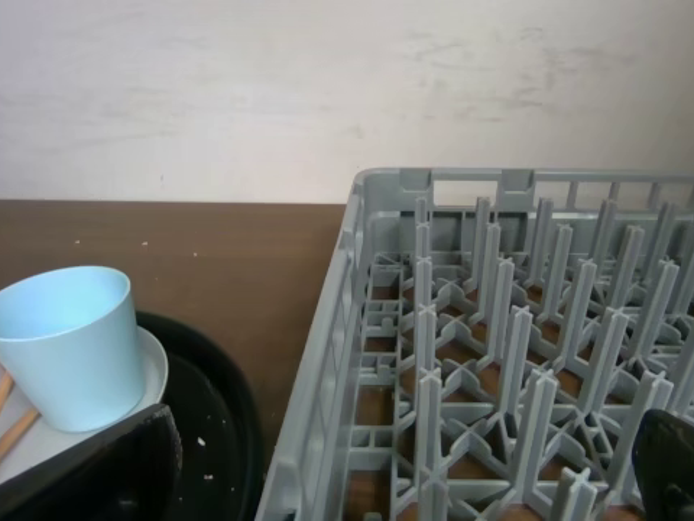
The estimate for the length of the blue cup is 0.100 m.
